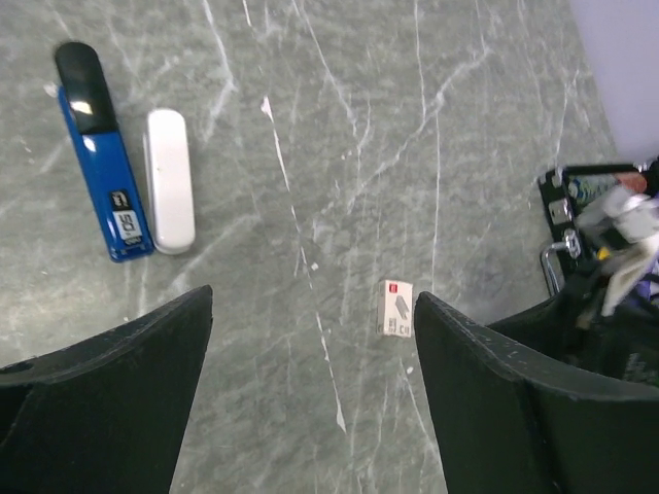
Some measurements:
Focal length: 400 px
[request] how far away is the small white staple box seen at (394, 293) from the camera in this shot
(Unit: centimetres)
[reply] That's 39 cm.
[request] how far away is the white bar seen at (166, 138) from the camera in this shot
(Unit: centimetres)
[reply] That's 29 cm.
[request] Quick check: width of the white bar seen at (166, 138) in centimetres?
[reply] It measures about 3 cm.
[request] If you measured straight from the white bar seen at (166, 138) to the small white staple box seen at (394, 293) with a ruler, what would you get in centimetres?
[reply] Close to 24 cm.
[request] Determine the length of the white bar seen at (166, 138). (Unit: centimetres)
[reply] Approximately 11 cm.
